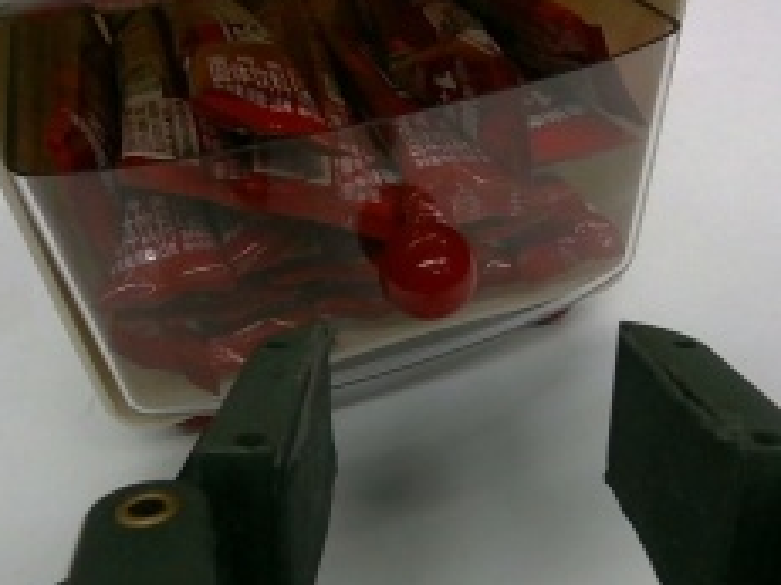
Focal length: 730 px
Check whether the width of the glossy red round knob @ (424, 265) is under 31 mm. (yes/no) Yes
Please tell me the depth of the glossy red round knob @ (424, 265) as seen from the camera. Roughly 126 mm
